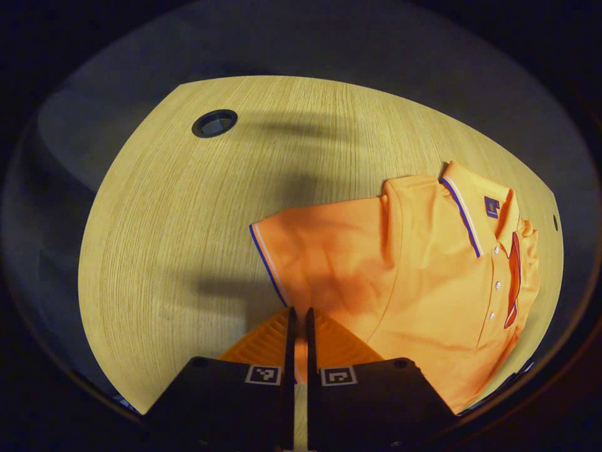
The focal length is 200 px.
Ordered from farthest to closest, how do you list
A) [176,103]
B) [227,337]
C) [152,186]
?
[176,103]
[152,186]
[227,337]

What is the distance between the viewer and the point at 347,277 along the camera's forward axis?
0.145 meters

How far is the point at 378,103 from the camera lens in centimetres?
20.9

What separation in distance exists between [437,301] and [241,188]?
0.680ft

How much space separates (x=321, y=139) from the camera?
18.3cm

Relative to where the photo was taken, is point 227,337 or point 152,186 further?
point 152,186

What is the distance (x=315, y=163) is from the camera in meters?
0.174

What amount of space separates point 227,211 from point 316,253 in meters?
0.082

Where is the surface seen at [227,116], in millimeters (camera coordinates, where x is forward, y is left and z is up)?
(190, 85, 145)

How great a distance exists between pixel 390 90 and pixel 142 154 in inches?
14.37

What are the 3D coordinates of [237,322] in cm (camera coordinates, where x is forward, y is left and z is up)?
(13.4, 4.9, -8.5)

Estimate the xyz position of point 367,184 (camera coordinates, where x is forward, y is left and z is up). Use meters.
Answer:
(0.171, -0.060, 0.042)

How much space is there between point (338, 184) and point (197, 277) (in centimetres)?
14.8

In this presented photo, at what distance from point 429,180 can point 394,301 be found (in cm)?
14.0

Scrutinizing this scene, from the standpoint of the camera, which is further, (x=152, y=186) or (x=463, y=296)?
(x=152, y=186)

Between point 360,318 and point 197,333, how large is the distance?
0.134 meters

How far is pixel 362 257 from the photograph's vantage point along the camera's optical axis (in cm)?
15.1

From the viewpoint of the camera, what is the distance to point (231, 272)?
5.72 inches

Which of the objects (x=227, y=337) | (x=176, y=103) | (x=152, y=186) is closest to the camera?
(x=227, y=337)

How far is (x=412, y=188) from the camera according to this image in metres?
0.169

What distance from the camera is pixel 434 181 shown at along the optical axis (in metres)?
0.173

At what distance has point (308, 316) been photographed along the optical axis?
0.129m
